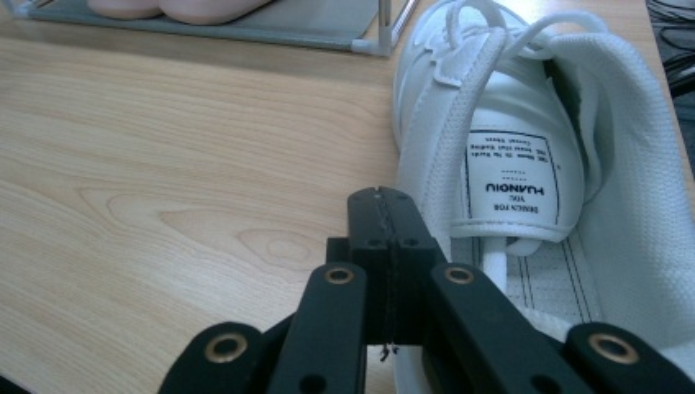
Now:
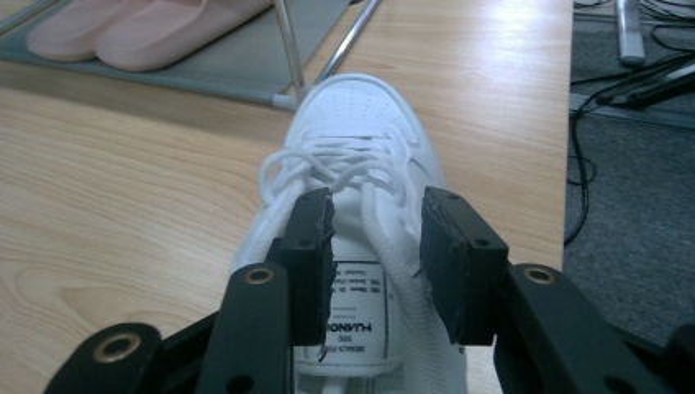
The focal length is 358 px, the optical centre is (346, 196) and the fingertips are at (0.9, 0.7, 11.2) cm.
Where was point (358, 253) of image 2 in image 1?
[519, 125]
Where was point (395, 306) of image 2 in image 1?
[565, 175]
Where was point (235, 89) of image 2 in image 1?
[308, 36]
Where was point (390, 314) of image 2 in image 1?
[560, 183]
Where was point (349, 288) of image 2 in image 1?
[516, 154]
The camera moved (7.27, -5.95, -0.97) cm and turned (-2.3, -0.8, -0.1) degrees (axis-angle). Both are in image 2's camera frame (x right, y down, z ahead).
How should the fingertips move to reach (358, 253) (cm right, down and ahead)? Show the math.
Same point in image 1: (519, 125)
Lens distortion: small
With the camera's turn undone = (519, 125) rotated by (2.3, 0.8, 0.1) degrees = (527, 110)
Shift in x = 527 − 358 = 169 px
Pixels from centre = 527 − 346 = 181 px
Depth = (focal length × move right − pixels from centre × move ahead) ÷ shift = (358 × 7.27 − 181 × (-0.97)) ÷ 169 = (2602.66 − (-175.57)) ÷ 169 = 2778.23 ÷ 169 = 16.4 cm
Right of the camera = (x − centre x) × depth ÷ focal length = (358 − 346) × 16.4 ÷ 358 = 0.5 cm
Down from the camera = (y − centre y) × depth ÷ focal length = (253 − 196) × 16.4 ÷ 358 = 2.6 cm
From the fingertips = (right, down, depth) − fingertips = (0.5, 2.6, 16.4) − (0.9, 0.7, 11.2) = (-0.4, 1.9, 5.2) cm
If I closed now, would that point be between the fingertips? no
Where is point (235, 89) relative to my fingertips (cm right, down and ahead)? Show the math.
Same point in image 1: (308, 36)
Lens distortion: small
With the camera's turn undone = (308, 36) rotated by (2.3, 0.8, 0.1) degrees = (313, 19)
Shift in x = 313 − 235 = 78 px
Pixels from centre = 313 − 346 = -33 px
Depth = (focal length × move right − pixels from centre × move ahead) ÷ shift = (358 × 7.27 − (-33) × (-0.97)) ÷ 78 = (2602.66 − 32.01) ÷ 78 = 2570.65 ÷ 78 = 33.0 cm
Right of the camera = (x − centre x) × depth ÷ focal length = (235 − 346) × 33.0 ÷ 358 = -10.2 cm
Down from the camera = (y − centre y) × depth ÷ focal length = (89 − 196) × 33.0 ÷ 358 = -9.9 cm
From the fingertips = (right, down, depth) − fingertips = (-10.2, -9.9, 33.0) − (0.9, 0.7, 11.2) = (-11.1, -10.6, 21.8) cm
If I closed now, would that point be between the fingertips? no
